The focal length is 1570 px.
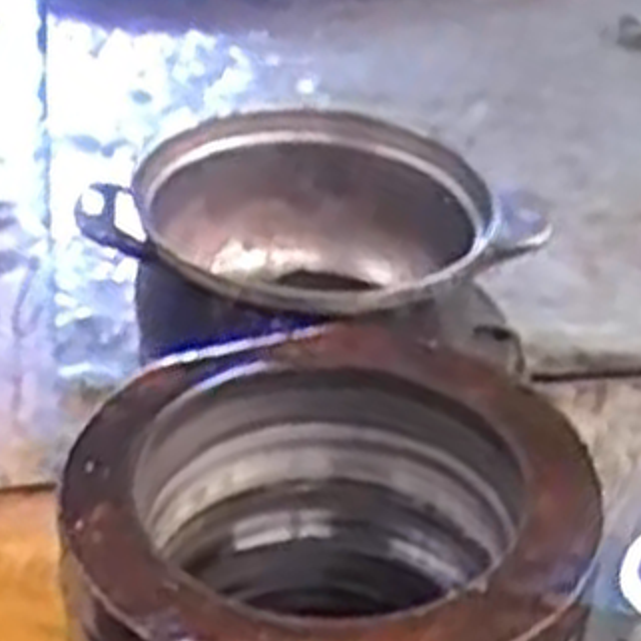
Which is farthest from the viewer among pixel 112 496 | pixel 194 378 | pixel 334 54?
pixel 334 54

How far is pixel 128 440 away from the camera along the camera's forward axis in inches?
25.88

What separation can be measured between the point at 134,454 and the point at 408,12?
1329 mm

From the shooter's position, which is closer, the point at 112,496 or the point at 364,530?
the point at 112,496

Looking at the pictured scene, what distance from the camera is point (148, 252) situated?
3.159ft

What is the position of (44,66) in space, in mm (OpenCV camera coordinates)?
(-336, -308, 1913)

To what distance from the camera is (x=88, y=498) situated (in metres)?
0.635

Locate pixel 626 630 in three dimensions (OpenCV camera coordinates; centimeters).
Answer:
(20.2, 20.5, 104.1)

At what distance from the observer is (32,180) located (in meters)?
1.608

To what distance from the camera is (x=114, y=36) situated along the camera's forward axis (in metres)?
1.945

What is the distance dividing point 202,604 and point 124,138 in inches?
41.99

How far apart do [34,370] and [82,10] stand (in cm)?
75.3

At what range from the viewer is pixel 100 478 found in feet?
2.125

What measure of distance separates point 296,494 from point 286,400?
0.050m

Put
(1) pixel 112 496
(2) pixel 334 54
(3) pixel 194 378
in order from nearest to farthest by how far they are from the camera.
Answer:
(1) pixel 112 496 → (3) pixel 194 378 → (2) pixel 334 54

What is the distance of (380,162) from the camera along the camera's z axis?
1087mm

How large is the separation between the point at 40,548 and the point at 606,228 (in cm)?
64.7

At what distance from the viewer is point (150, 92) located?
1.742 m

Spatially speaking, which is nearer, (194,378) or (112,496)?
(112,496)

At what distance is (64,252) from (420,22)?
661mm

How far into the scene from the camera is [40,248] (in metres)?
1.467

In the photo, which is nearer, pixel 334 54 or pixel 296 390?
pixel 296 390

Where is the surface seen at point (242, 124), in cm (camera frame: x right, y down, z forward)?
(-5.4, -13.3, 108.0)
